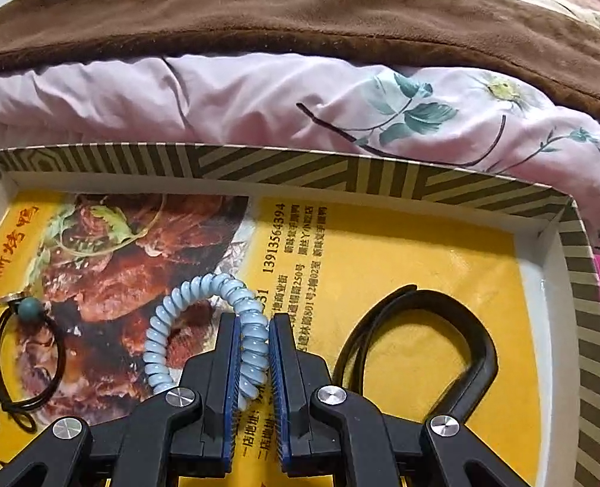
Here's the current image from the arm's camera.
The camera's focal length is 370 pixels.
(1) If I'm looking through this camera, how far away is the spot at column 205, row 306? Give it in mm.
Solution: 145 mm, roughly.
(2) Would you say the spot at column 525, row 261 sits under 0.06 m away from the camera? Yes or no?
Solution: No
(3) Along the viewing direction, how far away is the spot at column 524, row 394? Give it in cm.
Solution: 12.2 cm or so.
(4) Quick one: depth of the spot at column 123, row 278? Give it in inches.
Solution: 6.0 in or so.
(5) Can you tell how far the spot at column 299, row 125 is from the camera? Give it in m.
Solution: Maybe 0.311 m.
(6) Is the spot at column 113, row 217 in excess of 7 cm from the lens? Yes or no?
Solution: Yes
